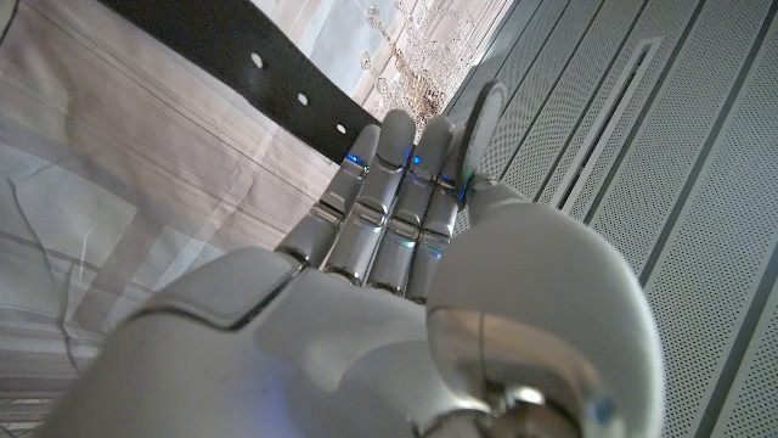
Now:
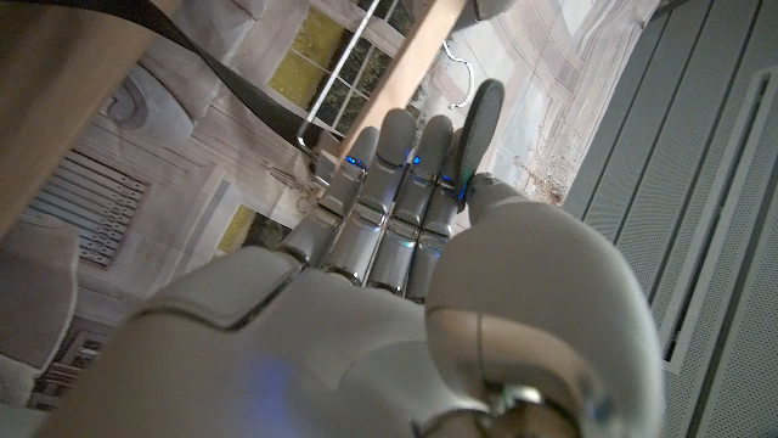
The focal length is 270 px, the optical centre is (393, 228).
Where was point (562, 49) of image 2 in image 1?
out of view
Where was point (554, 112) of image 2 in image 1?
out of view
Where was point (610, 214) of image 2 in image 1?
[496, 161]
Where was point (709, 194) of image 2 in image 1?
[577, 153]
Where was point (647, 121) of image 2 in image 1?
[548, 71]
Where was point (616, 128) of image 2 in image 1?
[521, 74]
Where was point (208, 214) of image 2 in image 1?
out of view
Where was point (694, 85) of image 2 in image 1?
[593, 44]
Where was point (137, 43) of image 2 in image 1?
out of view
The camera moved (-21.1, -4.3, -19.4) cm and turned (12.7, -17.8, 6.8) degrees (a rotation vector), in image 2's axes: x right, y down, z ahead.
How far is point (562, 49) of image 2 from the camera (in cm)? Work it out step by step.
Same point in image 1: out of view, so can't triangulate
Depth ≈ 68.6 cm
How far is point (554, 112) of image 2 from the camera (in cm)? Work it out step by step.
Same point in image 1: out of view, so can't triangulate
Depth ≈ 68.7 cm
